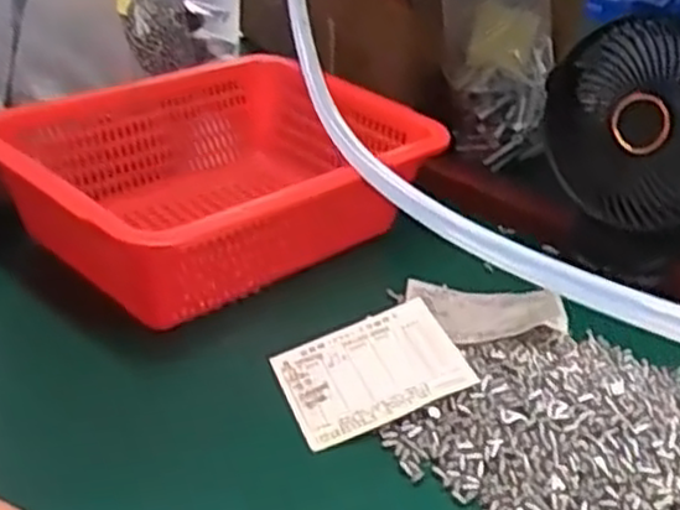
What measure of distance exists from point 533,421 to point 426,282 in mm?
175

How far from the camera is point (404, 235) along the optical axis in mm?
739

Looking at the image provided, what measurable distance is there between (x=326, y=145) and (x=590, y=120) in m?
0.286

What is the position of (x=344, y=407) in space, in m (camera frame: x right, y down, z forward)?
(0.003, 0.094, 0.561)

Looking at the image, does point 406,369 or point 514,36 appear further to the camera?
point 514,36

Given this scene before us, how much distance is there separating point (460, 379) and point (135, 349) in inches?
9.22

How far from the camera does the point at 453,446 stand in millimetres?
535

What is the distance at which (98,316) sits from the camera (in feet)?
2.175

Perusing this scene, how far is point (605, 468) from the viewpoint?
0.510 m

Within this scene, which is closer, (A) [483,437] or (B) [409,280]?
(A) [483,437]

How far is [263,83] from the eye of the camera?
0.846 metres

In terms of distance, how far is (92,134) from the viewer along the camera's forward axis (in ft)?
2.494

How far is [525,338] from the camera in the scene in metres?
0.606

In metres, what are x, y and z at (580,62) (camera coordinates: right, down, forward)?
(0.175, -0.140, 0.667)

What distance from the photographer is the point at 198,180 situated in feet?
2.768

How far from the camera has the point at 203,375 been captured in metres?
0.622

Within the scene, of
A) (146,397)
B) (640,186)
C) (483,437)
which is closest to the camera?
(483,437)

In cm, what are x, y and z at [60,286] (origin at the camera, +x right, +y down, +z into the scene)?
(-20.9, 2.4, 68.3)

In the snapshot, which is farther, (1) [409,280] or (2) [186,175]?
(2) [186,175]

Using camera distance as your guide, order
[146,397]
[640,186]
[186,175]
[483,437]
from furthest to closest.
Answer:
[186,175]
[640,186]
[146,397]
[483,437]

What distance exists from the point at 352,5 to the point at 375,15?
0.027m

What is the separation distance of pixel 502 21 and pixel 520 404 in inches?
17.98

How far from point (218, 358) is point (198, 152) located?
10.70 inches
